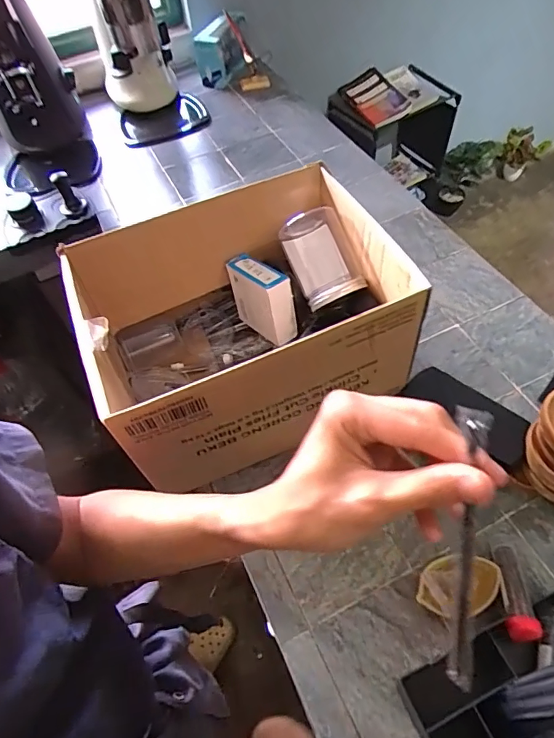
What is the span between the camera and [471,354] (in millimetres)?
823

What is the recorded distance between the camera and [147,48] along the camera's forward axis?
4.249 ft

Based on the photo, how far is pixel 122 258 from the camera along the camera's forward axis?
708mm

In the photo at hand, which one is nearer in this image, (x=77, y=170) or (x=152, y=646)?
(x=152, y=646)

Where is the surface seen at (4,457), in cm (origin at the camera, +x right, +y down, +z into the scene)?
(-22.6, 7.3, 40.5)

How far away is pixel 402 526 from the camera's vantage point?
66.8 centimetres

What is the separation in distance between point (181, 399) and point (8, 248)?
2.715 feet

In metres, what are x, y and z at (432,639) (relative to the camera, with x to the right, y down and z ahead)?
(0.186, 0.323, 0.586)

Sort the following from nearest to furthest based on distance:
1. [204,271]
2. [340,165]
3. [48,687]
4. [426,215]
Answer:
[48,687], [204,271], [426,215], [340,165]

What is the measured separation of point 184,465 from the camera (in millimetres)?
638

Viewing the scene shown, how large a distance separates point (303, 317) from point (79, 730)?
0.59m

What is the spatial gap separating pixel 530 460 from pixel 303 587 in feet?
1.12

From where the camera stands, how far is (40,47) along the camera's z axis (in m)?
1.19

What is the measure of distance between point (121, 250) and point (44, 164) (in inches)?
30.72

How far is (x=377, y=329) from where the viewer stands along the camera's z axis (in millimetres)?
584

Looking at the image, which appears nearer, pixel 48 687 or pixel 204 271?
pixel 48 687

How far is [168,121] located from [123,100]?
187 millimetres

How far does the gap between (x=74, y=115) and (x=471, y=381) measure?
1231 millimetres

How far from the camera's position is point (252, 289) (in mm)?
752

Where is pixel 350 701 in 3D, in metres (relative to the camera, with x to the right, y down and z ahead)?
(0.083, 0.377, 0.558)

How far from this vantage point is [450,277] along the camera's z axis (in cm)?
95.4

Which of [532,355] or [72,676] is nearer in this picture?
[72,676]

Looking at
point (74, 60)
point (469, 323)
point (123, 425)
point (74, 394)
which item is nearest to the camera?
point (123, 425)
